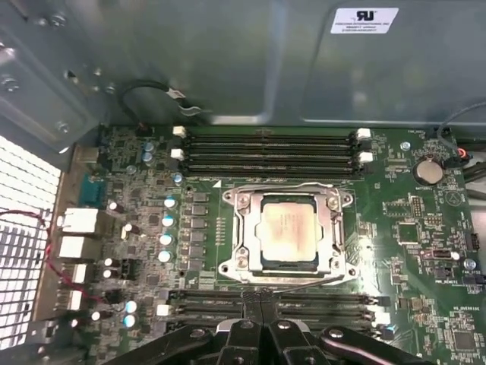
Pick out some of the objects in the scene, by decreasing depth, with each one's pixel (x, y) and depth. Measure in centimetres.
1. black cable: [468, 145], 26.3 cm
2. black cable: [478, 166], 25.3 cm
3. black cable: [472, 194], 25.2 cm
4. black cable: [481, 174], 25.2 cm
5. black memory slot: [280, 139], 25.1 cm
6. black memory slot: [213, 149], 24.8 cm
7. black memory slot: [306, 173], 24.2 cm
8. green motherboard: [212, 214], 23.7 cm
9. black cable: [183, 103], 23.4 cm
10. black cable: [459, 112], 22.3 cm
11. black memory slot: [181, 294], 21.5 cm
12. black memory slot: [219, 309], 21.4 cm
13. black memory slot: [307, 312], 21.2 cm
14. black memory slot: [207, 323], 21.1 cm
15. red wire: [64, 278], 21.0 cm
16. black memory slot: [361, 326], 20.7 cm

